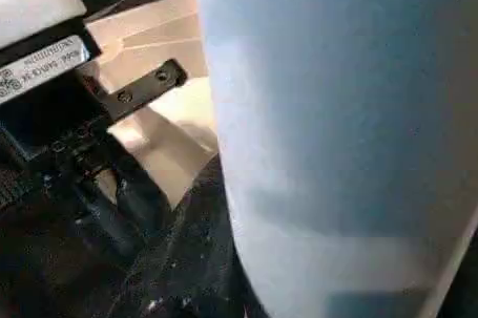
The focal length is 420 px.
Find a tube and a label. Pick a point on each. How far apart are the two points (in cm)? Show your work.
Tube: at (381, 21), depth ~ 4.1 cm
Label: at (18, 78), depth ~ 17.0 cm
Offset across the image ~ 12.7 cm
Depth offset = 17.0 - 4.1 = 12.9 cm
Total distance = sqrt(offset across the image**2 + depth offset**2) = sqrt(12.7**2 + 12.9**2) = 18.1 cm
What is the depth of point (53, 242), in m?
0.237
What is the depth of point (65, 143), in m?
0.197
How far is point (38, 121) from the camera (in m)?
0.191
